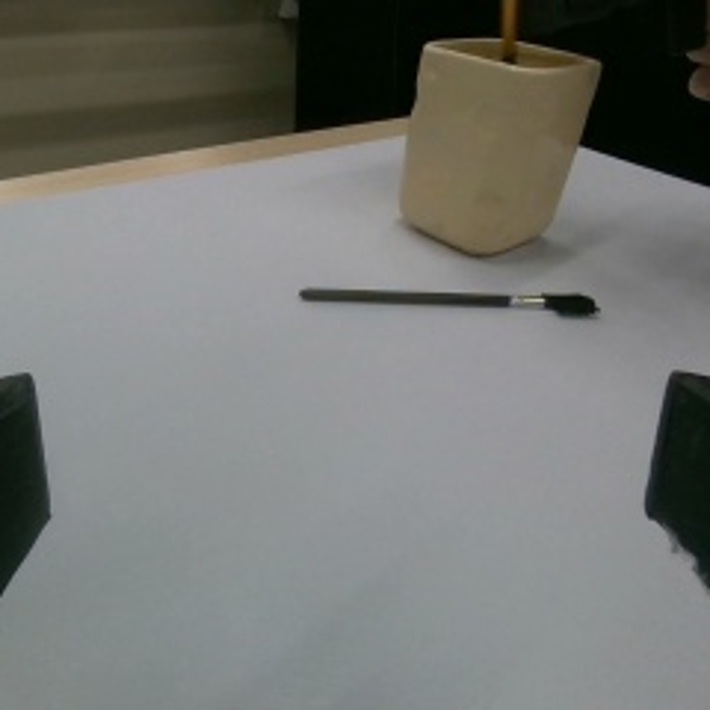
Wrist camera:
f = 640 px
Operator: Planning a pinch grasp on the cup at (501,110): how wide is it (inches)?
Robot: Approximately 3.8 in.
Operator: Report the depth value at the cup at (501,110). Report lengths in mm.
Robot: Approximately 339 mm.
